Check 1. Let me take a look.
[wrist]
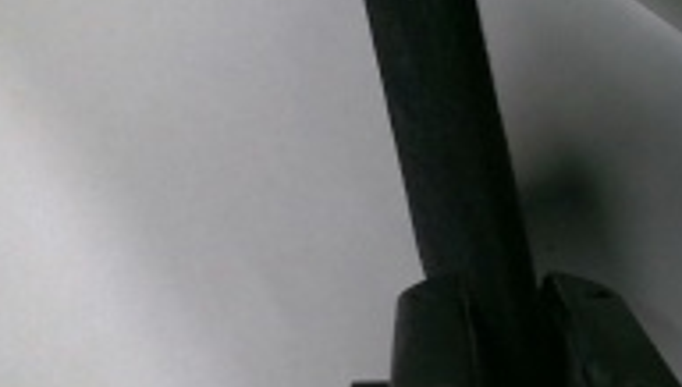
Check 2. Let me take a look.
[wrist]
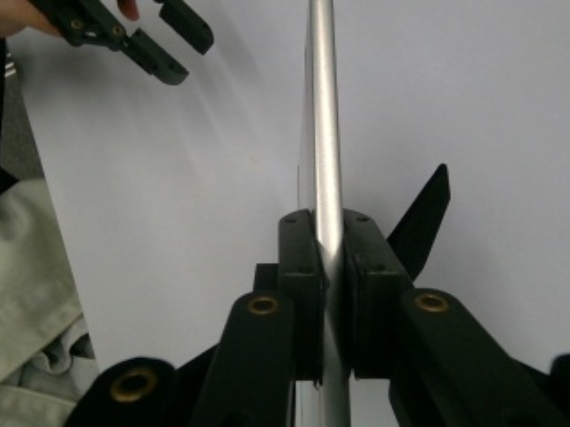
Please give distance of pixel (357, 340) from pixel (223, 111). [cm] around 27.9 cm
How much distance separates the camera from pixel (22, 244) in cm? around 32.8 cm
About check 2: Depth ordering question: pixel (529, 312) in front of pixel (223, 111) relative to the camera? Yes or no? yes
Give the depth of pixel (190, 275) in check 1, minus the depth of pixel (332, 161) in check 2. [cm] 6.2 cm
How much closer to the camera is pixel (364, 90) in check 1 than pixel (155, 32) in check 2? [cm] 19.1 cm
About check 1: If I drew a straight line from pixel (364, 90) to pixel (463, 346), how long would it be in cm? around 9.0 cm
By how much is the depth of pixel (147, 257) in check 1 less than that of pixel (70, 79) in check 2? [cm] 19.3 cm
